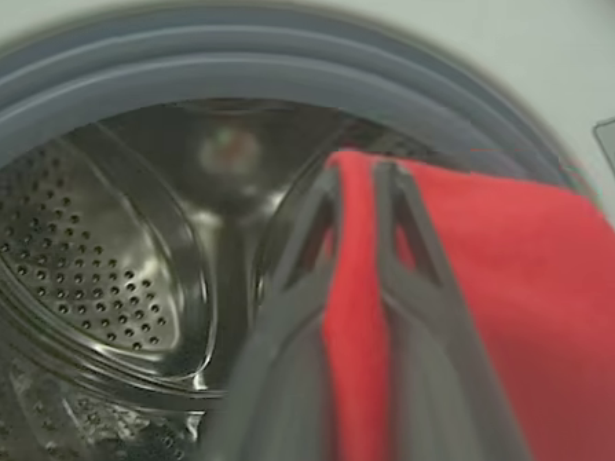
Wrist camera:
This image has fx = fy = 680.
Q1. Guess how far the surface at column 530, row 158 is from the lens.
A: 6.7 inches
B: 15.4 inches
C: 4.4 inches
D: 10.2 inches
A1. D: 10.2 inches

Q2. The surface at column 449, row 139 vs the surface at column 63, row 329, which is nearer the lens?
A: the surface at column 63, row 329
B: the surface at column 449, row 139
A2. B: the surface at column 449, row 139

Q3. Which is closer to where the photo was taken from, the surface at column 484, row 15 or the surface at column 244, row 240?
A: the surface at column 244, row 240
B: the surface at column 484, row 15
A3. B: the surface at column 484, row 15

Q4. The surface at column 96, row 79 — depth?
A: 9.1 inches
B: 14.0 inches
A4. A: 9.1 inches

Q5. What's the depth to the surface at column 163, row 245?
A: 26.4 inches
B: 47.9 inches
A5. A: 26.4 inches

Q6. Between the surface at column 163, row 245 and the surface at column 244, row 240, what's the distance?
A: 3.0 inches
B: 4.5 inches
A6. A: 3.0 inches

